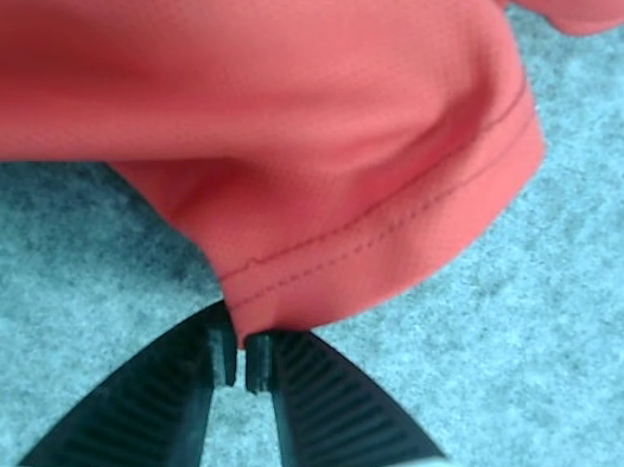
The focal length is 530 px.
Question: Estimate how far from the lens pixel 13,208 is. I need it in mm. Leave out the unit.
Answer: 124

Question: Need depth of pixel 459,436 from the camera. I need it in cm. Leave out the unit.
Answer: 14.6

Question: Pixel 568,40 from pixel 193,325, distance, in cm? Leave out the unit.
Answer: 11.1

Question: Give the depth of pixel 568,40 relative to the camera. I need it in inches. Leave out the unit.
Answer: 5.1

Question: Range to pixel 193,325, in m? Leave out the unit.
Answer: 0.114

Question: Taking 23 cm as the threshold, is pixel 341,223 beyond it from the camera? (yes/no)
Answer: No.

